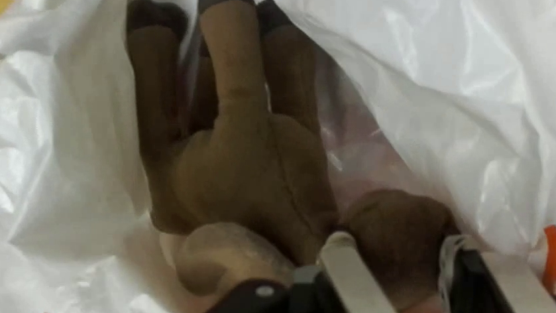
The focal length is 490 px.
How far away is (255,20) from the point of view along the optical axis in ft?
0.74

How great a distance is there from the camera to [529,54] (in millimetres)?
151

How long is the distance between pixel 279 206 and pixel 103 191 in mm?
80

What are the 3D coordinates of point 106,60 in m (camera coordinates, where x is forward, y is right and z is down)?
(0.234, -0.079, -0.044)

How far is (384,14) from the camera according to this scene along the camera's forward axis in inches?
7.04

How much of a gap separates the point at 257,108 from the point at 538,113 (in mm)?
104

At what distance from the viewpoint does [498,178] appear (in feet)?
0.53

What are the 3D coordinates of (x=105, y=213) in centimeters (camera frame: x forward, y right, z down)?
(20.9, -7.3, 2.5)

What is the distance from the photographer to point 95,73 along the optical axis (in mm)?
227

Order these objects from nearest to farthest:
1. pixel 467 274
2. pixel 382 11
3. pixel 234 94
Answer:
pixel 467 274
pixel 382 11
pixel 234 94

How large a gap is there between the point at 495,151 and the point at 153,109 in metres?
0.15

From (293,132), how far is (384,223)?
0.201 ft

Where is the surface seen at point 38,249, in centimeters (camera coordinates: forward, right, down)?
(20.2, -9.7, 3.8)

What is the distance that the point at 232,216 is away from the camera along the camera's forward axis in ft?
0.62

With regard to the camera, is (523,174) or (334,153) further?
(334,153)

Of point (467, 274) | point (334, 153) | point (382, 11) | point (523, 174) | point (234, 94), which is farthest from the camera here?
point (334, 153)

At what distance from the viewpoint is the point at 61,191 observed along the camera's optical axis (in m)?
0.20

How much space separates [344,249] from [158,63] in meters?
0.15

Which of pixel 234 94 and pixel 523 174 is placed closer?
pixel 523 174

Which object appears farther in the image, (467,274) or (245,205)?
(245,205)

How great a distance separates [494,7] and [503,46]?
0.51 inches

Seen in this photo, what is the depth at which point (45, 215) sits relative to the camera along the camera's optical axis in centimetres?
20.3

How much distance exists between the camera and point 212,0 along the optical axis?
231mm
